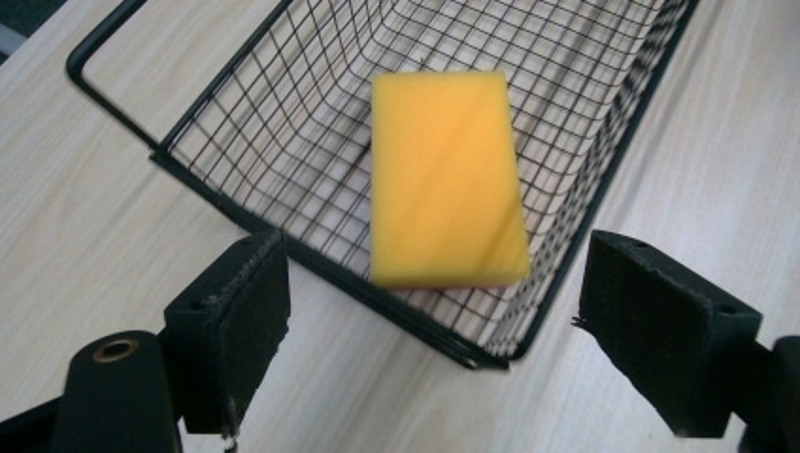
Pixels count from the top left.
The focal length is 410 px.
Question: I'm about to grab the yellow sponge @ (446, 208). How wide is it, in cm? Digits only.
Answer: 6.6

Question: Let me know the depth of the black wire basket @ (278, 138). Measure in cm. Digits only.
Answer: 23.7

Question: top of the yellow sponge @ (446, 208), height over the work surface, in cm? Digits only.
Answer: 3.6

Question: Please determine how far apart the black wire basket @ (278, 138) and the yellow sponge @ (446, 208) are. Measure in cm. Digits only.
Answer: 11.4

